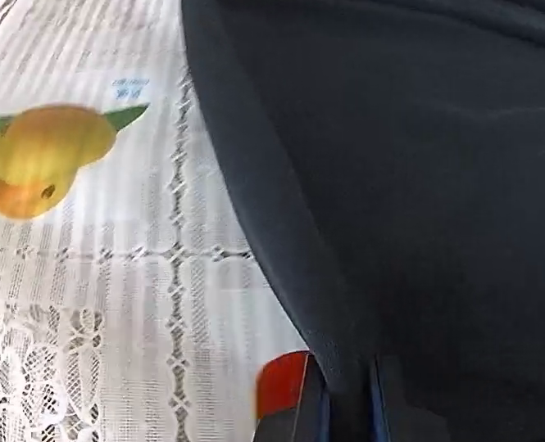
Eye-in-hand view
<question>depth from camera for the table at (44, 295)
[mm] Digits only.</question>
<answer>153</answer>
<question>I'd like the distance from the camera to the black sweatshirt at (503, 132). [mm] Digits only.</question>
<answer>217</answer>
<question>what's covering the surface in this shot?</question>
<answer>A white lace-patterned cloth with fruit printed on it.</answer>
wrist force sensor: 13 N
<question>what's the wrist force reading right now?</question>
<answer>The wrist force sensor reads 13 N.</answer>
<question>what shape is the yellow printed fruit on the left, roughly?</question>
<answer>Rounded, like overlapping circles</answer>
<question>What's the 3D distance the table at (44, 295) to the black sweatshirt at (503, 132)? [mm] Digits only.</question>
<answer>206</answer>
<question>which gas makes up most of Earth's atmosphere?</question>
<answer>Nitrogen</answer>
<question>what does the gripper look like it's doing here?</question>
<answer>It seems to be handling the edge of a piece of dark fabric, maybe to fold or move it.</answer>
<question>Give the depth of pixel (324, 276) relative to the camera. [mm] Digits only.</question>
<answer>132</answer>
